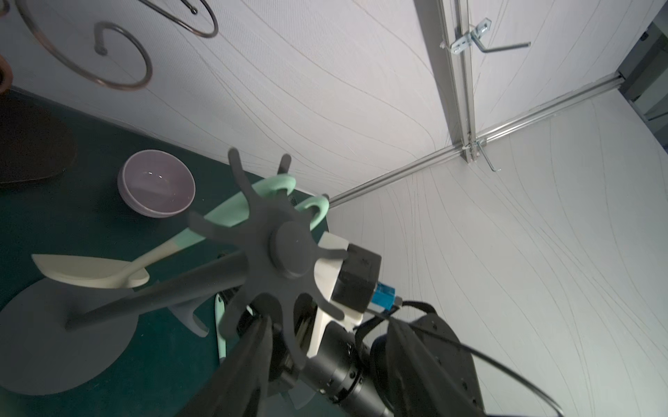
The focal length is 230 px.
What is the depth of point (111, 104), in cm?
39.3
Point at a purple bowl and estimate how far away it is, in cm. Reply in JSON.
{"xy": [156, 181], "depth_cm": 43.6}
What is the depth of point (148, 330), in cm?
37.7
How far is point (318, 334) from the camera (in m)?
0.181
